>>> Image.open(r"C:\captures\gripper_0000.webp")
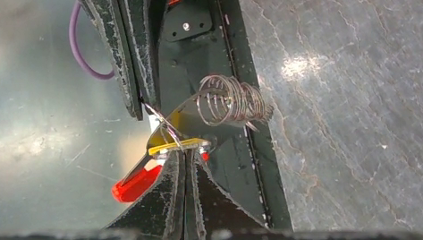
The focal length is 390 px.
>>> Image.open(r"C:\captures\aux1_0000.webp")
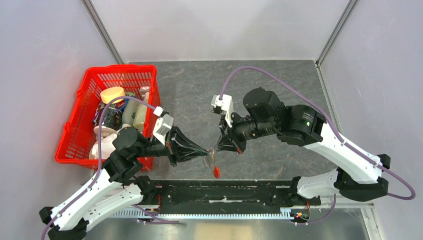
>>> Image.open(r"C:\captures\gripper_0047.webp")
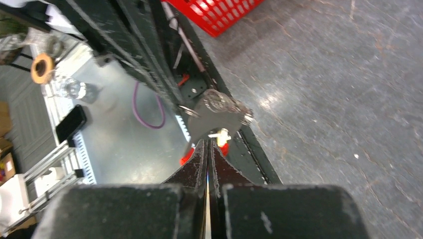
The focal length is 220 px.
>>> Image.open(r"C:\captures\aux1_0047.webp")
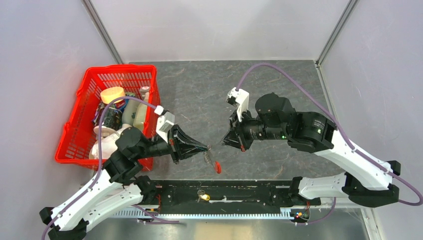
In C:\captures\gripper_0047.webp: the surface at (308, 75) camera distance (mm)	459
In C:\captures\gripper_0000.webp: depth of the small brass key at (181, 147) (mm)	151
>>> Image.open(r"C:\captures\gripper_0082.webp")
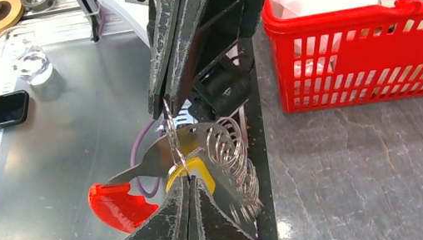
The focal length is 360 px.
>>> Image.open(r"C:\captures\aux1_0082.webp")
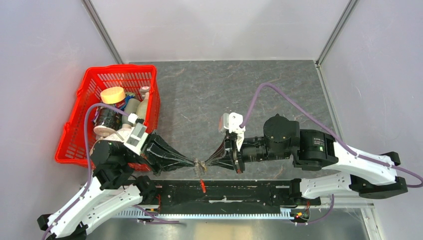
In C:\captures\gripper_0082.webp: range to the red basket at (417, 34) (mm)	441
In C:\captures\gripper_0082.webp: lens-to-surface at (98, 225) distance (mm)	554
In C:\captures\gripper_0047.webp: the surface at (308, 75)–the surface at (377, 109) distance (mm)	142
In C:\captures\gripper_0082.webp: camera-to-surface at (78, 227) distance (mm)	557
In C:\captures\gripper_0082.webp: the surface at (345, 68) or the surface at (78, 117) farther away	surface at (78, 117)
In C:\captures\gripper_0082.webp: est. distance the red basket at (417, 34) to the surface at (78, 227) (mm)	545
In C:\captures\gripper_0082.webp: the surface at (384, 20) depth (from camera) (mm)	403
